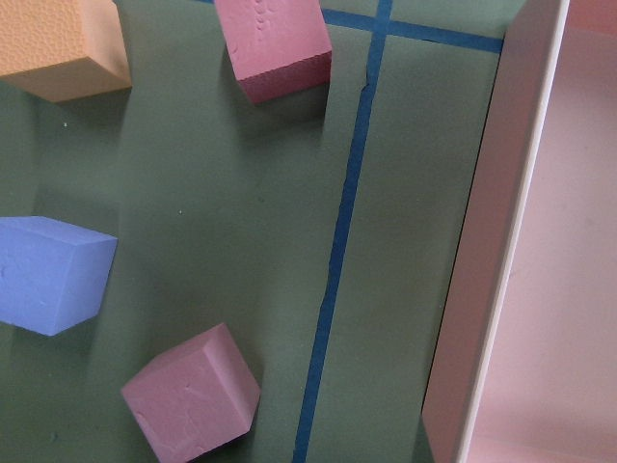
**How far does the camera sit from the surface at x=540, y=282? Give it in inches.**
about 12.6 in

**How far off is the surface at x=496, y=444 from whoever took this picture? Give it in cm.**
about 32.7 cm

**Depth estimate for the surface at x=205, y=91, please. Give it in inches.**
about 12.8 in

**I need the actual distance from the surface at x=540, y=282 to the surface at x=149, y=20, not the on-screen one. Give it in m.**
about 0.340 m

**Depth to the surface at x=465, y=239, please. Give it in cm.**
about 30.8 cm

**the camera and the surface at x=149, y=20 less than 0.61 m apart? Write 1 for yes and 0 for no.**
1

